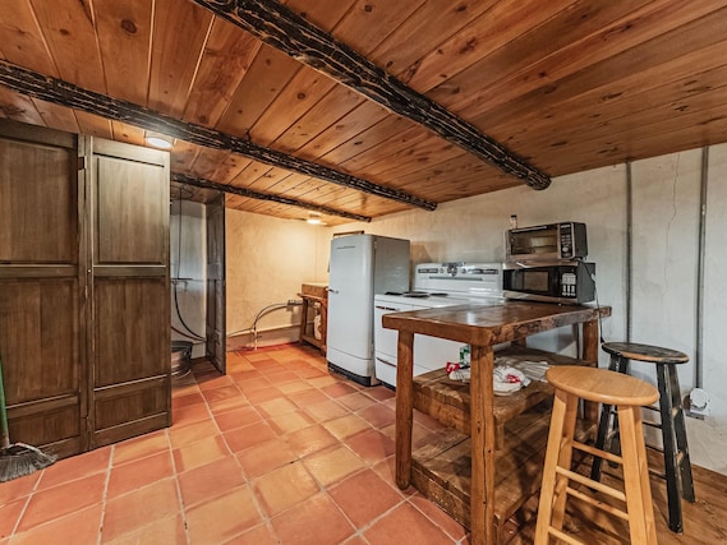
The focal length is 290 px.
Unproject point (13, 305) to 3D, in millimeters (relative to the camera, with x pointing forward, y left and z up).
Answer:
(1663, 2016, -193)

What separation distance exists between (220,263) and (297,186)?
1.25 meters

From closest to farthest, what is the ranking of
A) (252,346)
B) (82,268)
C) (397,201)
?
(82,268), (397,201), (252,346)

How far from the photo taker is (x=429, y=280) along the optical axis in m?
3.23

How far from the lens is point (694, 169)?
6.08 feet

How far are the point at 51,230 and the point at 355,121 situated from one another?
1952mm

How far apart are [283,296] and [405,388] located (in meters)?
3.50

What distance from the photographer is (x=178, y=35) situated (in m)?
1.07

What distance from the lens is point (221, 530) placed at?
131cm

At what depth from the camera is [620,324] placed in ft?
6.98

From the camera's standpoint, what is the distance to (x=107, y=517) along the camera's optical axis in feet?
4.48

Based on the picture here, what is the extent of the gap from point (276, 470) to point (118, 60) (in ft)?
7.20

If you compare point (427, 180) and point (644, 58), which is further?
point (427, 180)

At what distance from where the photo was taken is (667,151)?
1922 millimetres

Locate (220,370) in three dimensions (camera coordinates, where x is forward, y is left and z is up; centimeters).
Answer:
(328, 163, -113)

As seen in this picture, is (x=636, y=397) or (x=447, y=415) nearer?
(x=636, y=397)

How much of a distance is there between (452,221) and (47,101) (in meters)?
3.17

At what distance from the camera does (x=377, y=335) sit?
2.97m

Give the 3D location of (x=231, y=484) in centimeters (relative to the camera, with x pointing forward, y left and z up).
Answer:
(160, 73, -118)

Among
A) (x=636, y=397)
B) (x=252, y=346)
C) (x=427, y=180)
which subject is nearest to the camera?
(x=636, y=397)

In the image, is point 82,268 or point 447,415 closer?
point 447,415

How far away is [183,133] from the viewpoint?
5.63 feet

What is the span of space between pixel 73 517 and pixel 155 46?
2133 millimetres
